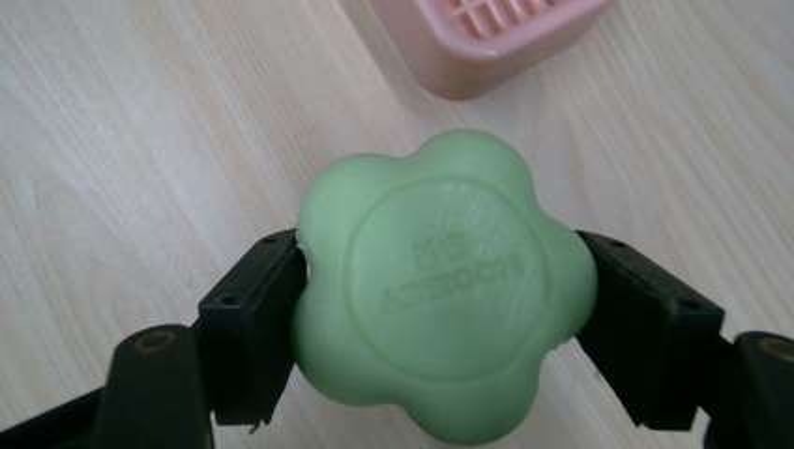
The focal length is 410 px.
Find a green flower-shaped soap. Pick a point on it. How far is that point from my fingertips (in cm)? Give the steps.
Where the fingertips would meet: pixel (428, 247), depth ~ 11.2 cm
Green flower-shaped soap: pixel (450, 292), depth ~ 7.0 cm
Ahead = object depth - fingertip depth = 7.0 - 11.2 = -4.2 cm
Right of the fingertips ~ 0.0 cm
Down from the fingertips ~ 0.5 cm
Total distance = sqrt(ahead**2 + right**2 + down**2) = sqrt((-4.2)**2 + 0.0**2 + 0.5**2) = 4.2 cm
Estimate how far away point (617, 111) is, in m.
0.17
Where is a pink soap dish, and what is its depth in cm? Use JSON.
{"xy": [467, 42], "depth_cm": 13.4}
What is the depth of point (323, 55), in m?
0.16
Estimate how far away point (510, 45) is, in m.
0.14
